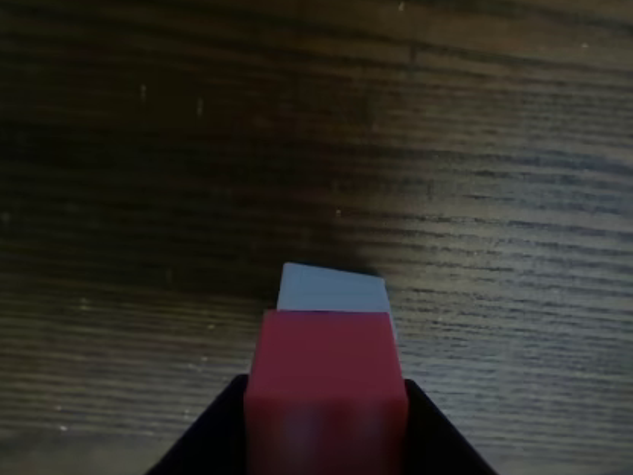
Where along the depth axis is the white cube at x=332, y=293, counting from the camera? Around 119 millimetres.
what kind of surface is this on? It's a dark brown surface with visible wood grain.
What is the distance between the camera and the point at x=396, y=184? Around 119 millimetres.
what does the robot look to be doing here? It seems to be stacking one block on another, or lifting one off.
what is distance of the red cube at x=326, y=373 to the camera Around 82 millimetres.
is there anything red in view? Yes, there's a red block at the bottom of the view.
